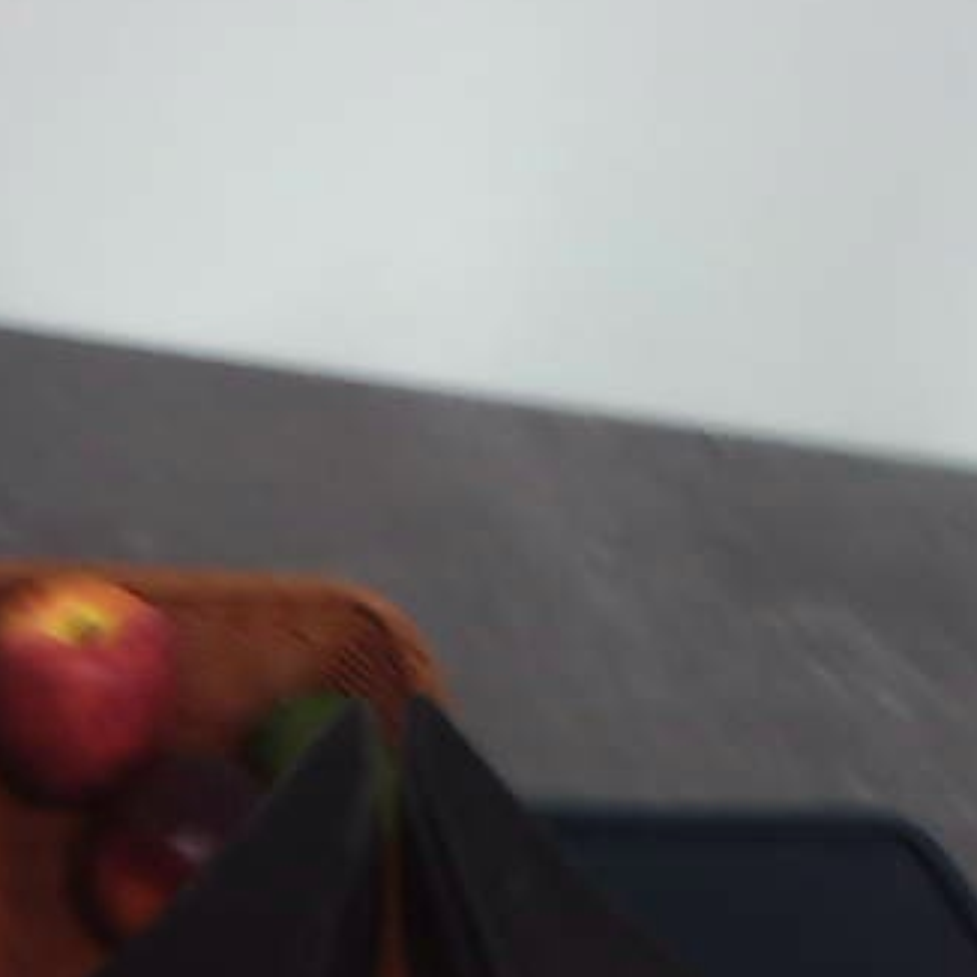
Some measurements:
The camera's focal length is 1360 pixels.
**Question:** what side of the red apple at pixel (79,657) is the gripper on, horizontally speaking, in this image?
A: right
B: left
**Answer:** A: right

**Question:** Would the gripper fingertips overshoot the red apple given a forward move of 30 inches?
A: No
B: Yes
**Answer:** B: Yes

